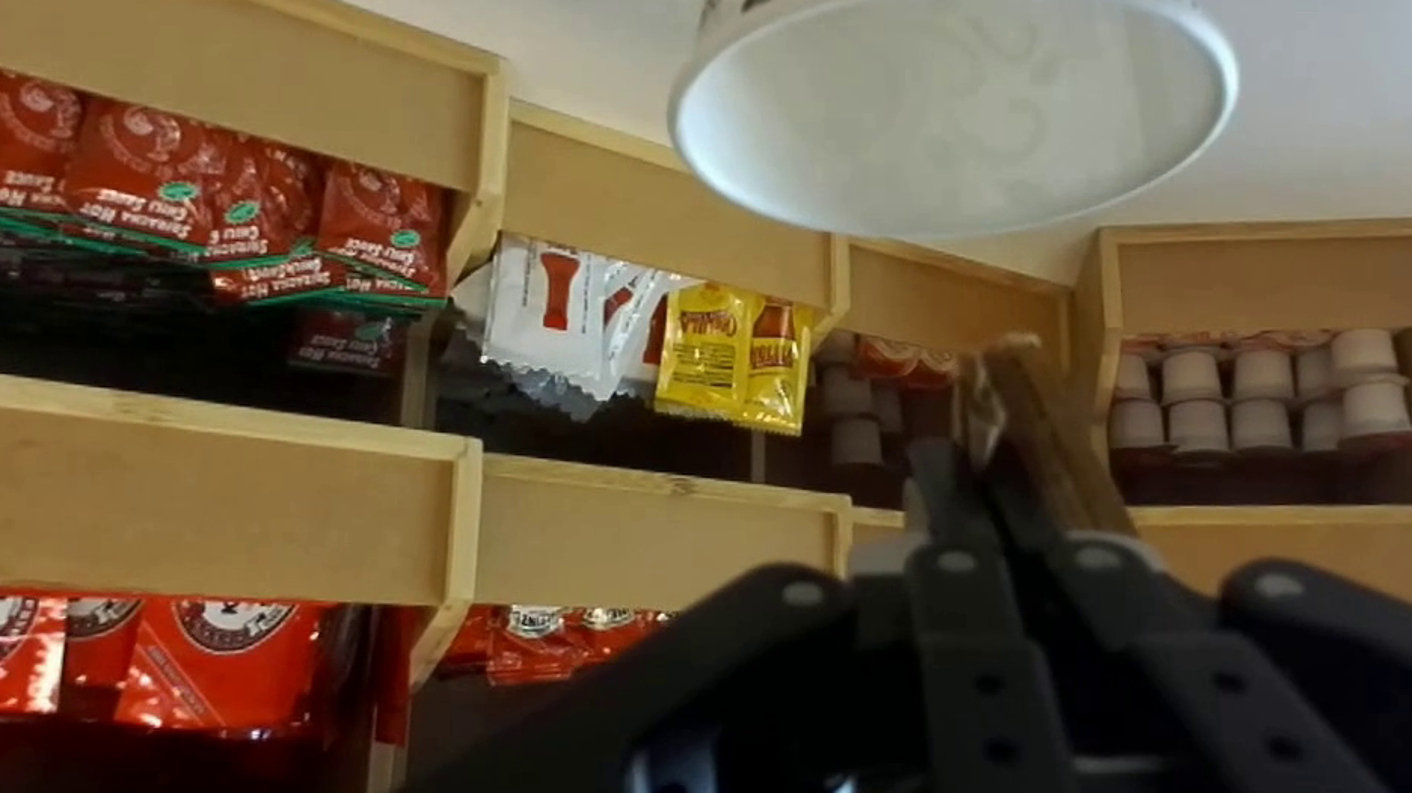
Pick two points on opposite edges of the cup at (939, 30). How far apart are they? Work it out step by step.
Physical size: about 7.4 cm
Edges: (699, 30), (1218, 30)
Size in pixels = 1218 - 699 = 519 px
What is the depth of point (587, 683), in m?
0.10
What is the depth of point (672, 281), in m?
0.43
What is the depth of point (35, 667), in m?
0.29
